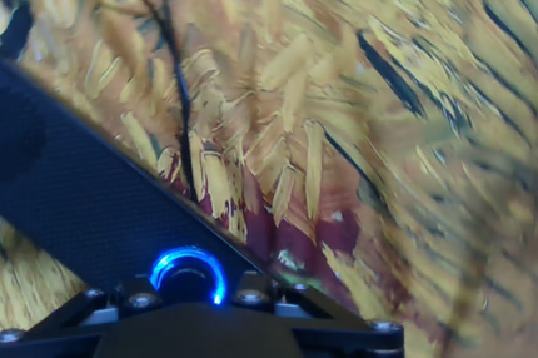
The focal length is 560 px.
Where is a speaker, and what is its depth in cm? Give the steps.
Location: (61, 182)
Edges: (34, 241), (112, 141)
Apparent size = sqrt((112 - 34)^2 + (241 - 141)^2) = 127 px
Real size ≈ 6.0 cm
Depth = focal length * real size / apparent size = 560 * 6.0 / 127 = 26.5 cm
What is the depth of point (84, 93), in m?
0.32
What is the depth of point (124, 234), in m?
0.27
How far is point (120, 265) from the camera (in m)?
0.27
